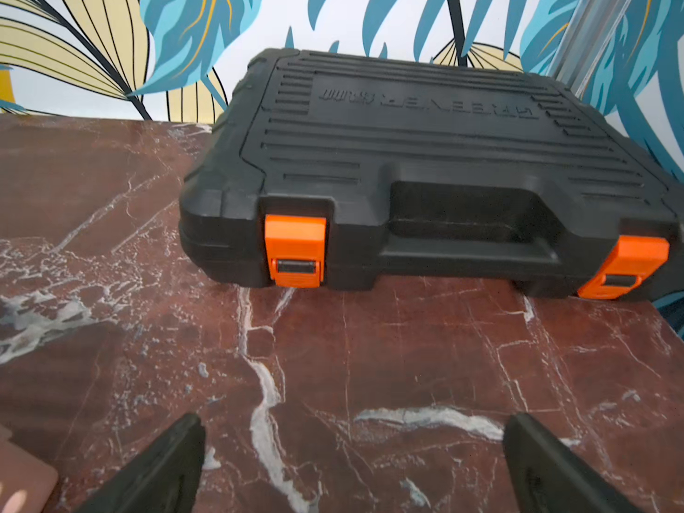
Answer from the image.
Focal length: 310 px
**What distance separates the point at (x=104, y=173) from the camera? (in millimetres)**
312mm

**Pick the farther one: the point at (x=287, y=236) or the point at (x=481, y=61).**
the point at (x=481, y=61)

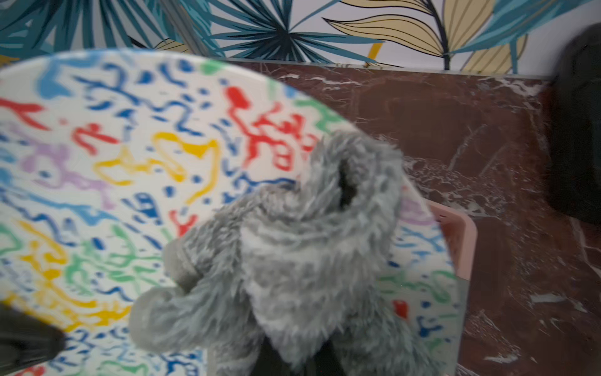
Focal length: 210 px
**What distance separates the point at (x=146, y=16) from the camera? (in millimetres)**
524mm

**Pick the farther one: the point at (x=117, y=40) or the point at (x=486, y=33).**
the point at (x=117, y=40)

